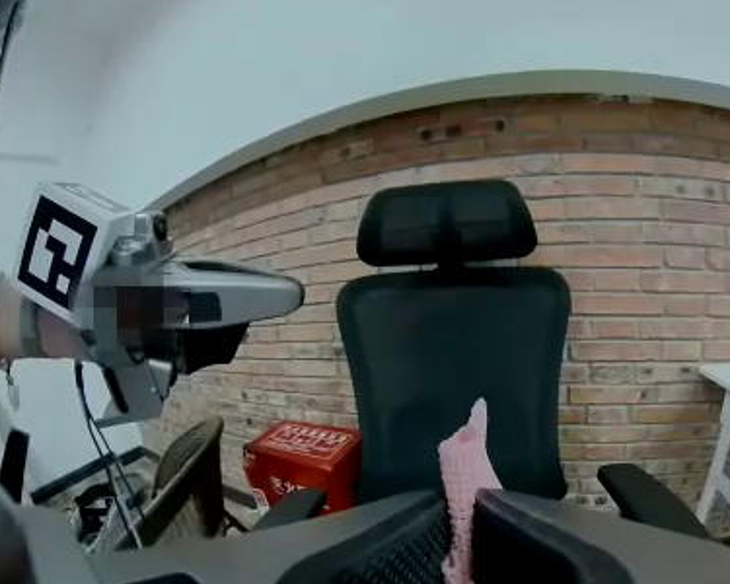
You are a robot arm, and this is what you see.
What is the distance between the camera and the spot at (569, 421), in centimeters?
Looks like 61.0 cm.

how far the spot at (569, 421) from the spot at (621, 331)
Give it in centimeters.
The distance is about 28.9 cm.

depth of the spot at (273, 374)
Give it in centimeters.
About 113.5 cm.

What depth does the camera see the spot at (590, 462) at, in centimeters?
Somewhere near 57.2 cm.

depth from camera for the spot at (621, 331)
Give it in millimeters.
546 mm, roughly.

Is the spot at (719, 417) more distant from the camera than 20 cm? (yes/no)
Yes

